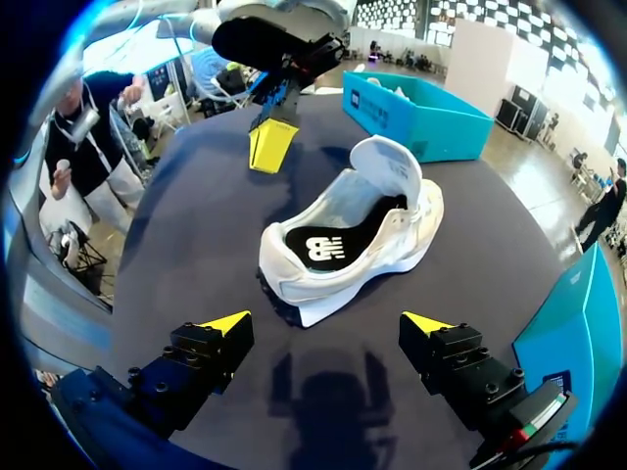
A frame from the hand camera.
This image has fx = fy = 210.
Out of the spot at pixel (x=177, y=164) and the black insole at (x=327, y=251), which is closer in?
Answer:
The black insole at (x=327, y=251) is the nearer one.
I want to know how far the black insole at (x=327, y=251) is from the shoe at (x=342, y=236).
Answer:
Straight line: 3.0 cm.
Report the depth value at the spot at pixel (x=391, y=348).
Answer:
Its depth is about 21.0 cm.
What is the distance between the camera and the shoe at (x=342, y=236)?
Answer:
Close to 22.2 cm.
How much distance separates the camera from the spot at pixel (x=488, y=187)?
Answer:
Its depth is about 38.2 cm.
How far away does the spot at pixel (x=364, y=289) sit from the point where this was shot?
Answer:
About 25.3 cm from the camera.
